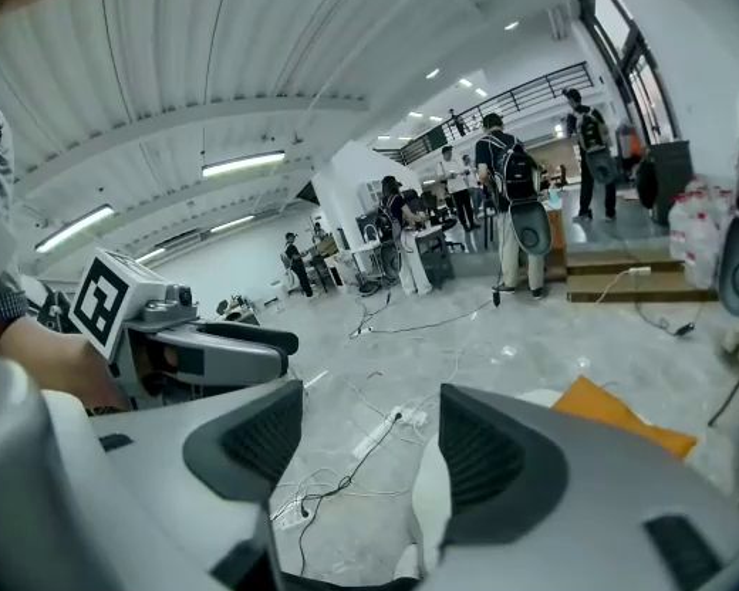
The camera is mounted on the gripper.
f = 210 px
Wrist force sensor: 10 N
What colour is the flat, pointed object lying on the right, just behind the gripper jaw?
It is orange.

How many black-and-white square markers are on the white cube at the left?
One is visible.

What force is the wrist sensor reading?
10 N

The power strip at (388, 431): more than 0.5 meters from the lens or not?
yes

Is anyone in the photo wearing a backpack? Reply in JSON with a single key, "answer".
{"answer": "yes"}

